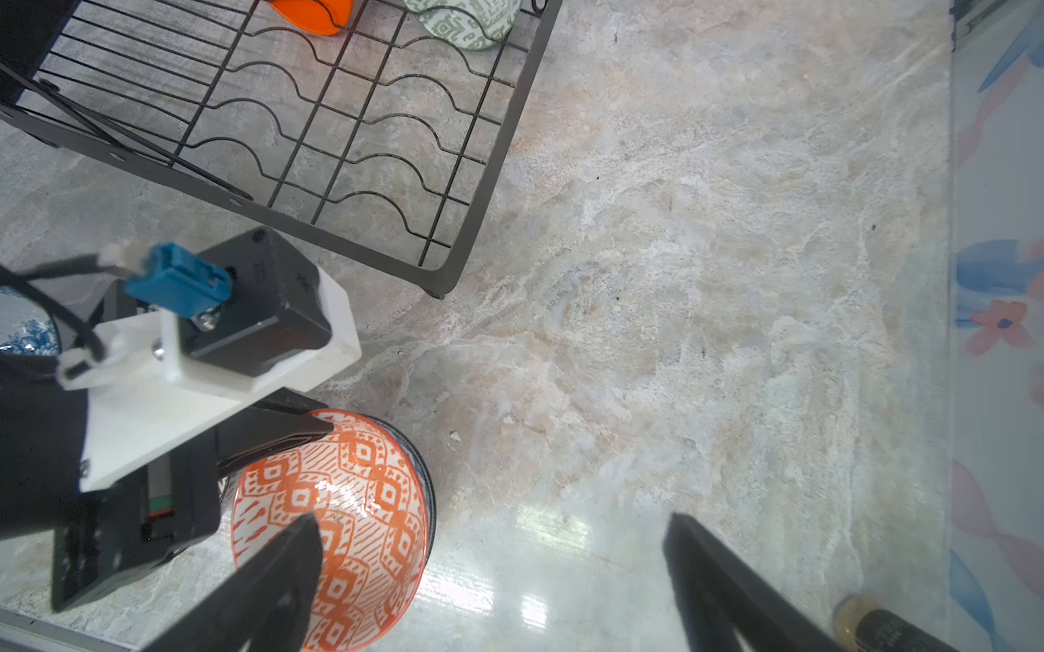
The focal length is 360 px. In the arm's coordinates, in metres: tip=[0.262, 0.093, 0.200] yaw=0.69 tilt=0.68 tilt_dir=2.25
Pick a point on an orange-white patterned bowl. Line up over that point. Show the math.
Orange-white patterned bowl: pixel (356, 478)
Spot straight below the gripper: (489, 451)
Gap right in the picture ~ -0.076 m
Gap up in the picture ~ -0.006 m
Picture right, in the arm's axes = (cos(yaw), sin(yaw)) = (cos(0.69), sin(0.69)) = (0.771, 0.637)
Picture up, in the arm's axes = (-sin(yaw), cos(yaw)) = (-0.637, 0.771)
Move = gap right * picture right + gap up * picture up = -0.076 * (0.771, 0.637) + (-0.006) * (-0.637, 0.771) = (-0.055, -0.053) m
New position = tip + move = (0.262, 0.093) + (-0.055, -0.053) = (0.207, 0.040) m
Length of the move = sqrt((-0.055)**2 + (-0.053)**2) = 0.076 m
Lined up already (within 0.02 m)? 0.076 >= 0.02, so no
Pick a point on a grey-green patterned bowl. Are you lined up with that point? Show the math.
Grey-green patterned bowl: pixel (447, 23)
Spot straight below the gripper: (489, 451)
Gap right in the picture ~ -0.034 m
Gap up in the picture ~ 0.341 m
Picture right, in the arm's axes = (cos(yaw), sin(yaw)) = (cos(0.69), sin(0.69)) = (0.771, 0.637)
Picture up, in the arm's axes = (-sin(yaw), cos(yaw)) = (-0.637, 0.771)
Move = gap right * picture right + gap up * picture up = -0.034 * (0.771, 0.637) + 0.341 * (-0.637, 0.771) = (-0.243, 0.241) m
New position = tip + move = (0.262, 0.093) + (-0.243, 0.241) = (0.019, 0.334) m
Length of the move = sqrt((-0.243)**2 + 0.241**2) = 0.342 m
Lined up (within 0.02 m)? 0.342 >= 0.02, so no
